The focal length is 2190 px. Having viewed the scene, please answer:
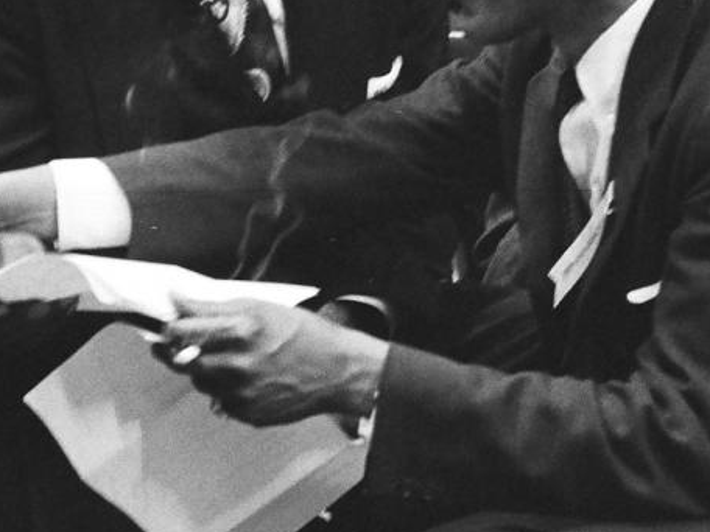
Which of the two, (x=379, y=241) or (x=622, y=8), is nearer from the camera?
(x=622, y=8)

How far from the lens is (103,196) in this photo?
276cm

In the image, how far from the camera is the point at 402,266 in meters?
2.94

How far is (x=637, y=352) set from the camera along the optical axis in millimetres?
2324

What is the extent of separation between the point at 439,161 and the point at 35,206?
538mm

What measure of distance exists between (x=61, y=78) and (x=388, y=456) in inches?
34.2

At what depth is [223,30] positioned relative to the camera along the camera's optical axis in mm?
2970

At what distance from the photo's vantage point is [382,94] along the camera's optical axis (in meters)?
3.13

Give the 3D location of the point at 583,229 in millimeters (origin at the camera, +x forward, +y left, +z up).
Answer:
(2541, -261, 43)

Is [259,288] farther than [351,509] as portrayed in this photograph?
No

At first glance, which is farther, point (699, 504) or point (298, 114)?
point (298, 114)

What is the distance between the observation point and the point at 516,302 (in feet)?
9.47

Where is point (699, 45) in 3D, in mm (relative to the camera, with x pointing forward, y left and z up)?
(2366, -368, 236)

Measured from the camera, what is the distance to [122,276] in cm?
226

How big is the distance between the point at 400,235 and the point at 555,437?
76cm

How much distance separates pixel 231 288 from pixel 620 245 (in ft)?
1.40

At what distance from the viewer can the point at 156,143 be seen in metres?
2.93

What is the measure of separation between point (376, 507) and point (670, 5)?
809mm

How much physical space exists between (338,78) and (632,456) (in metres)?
0.95

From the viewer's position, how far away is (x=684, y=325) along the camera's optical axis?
7.34 ft

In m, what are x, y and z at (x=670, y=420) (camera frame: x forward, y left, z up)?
(2.23, -0.31, -0.15)
